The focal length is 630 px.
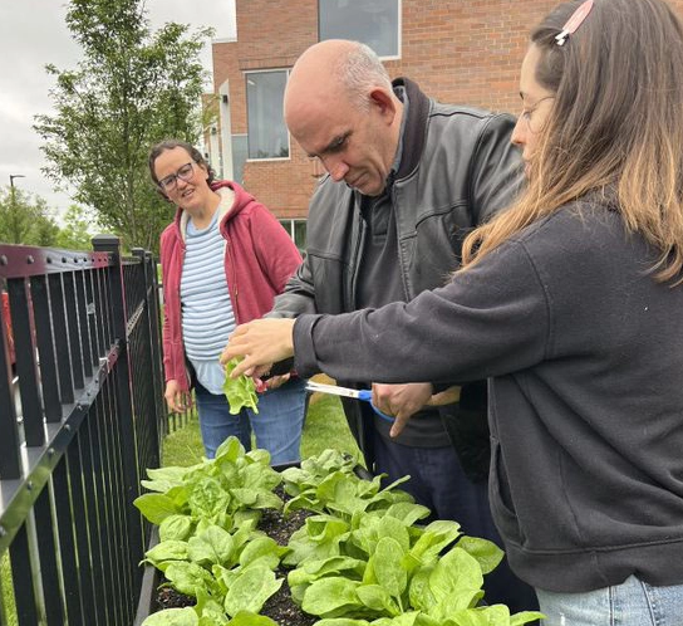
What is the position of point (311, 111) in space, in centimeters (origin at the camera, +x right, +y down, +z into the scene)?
(-8, -57, 177)

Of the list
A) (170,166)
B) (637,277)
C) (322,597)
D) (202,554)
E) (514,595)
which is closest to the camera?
(637,277)

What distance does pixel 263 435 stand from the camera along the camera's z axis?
10.1 ft

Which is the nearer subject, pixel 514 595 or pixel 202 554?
pixel 202 554

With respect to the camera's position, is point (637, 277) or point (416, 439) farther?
point (416, 439)

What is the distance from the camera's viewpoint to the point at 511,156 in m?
1.79

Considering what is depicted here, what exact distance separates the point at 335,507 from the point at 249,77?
13.3m

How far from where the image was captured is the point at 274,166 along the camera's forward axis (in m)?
13.9

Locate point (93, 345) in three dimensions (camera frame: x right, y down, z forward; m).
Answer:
(-0.68, 0.09, 1.73)

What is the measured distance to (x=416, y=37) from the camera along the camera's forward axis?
1115 cm

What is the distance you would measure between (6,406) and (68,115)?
414 inches

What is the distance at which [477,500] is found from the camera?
198 cm

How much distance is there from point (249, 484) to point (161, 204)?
9905 mm

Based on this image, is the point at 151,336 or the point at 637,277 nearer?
the point at 637,277

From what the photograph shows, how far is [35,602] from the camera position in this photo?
1010 millimetres

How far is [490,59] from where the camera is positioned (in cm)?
1103

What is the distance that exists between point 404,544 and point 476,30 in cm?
1118

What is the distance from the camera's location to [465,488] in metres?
1.99

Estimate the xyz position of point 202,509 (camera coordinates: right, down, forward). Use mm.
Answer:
(-406, 575, 1853)

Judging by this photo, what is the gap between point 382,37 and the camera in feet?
37.8

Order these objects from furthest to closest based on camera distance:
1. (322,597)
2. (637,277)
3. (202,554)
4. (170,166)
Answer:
1. (170,166)
2. (202,554)
3. (322,597)
4. (637,277)

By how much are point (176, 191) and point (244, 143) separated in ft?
38.4

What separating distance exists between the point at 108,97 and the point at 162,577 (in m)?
10.0
